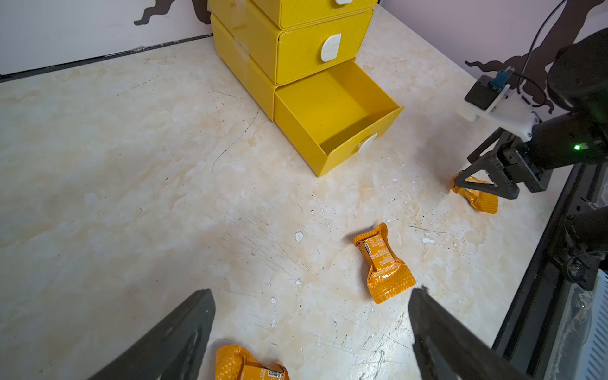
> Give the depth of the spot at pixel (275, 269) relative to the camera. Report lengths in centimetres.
27.1
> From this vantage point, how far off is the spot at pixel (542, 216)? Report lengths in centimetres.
39.6
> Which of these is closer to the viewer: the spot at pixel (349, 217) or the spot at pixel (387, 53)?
spot at pixel (349, 217)
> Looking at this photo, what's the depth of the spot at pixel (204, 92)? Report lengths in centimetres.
38.3
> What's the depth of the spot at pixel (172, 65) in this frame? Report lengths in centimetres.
39.9
